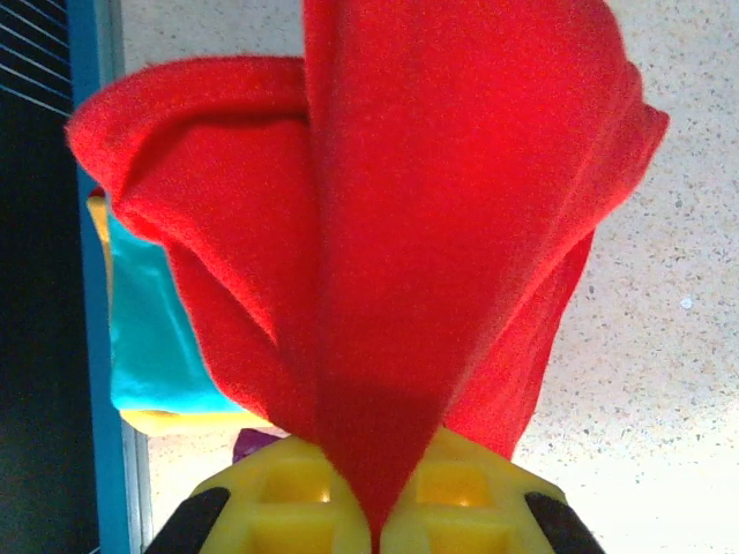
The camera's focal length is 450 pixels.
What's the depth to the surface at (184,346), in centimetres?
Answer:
The camera is 30.1cm from the surface at (184,346).
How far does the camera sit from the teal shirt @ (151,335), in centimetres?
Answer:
Somewhere near 30.8cm.
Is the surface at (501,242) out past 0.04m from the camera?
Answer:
Yep.
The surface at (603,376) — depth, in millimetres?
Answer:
Roughly 328mm.
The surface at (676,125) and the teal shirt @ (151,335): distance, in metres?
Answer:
Approximately 0.400m.
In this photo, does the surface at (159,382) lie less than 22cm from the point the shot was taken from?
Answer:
Nope.
